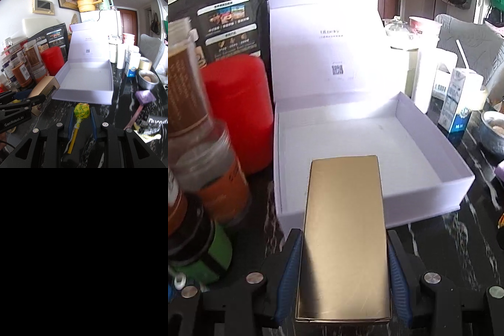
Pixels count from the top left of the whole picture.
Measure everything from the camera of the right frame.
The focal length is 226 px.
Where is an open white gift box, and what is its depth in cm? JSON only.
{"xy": [430, 149], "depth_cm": 31.7}
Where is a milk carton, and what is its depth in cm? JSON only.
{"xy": [461, 101], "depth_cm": 34.1}
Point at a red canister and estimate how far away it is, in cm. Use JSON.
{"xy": [239, 112], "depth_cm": 23.6}
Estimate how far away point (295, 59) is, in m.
0.348
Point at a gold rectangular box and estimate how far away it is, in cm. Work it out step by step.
Position in the image: (344, 233)
Endpoints: (303, 239), (386, 238)
Size in pixels = √((386 - 303)² + (239 - 238)²) = 83 px
True size ≈ 4.3 cm
Depth = focal length × true size / size in pixels = 226 × 4.3 / 83 = 11.7 cm
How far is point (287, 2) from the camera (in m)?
0.344
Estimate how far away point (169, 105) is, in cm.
14.8
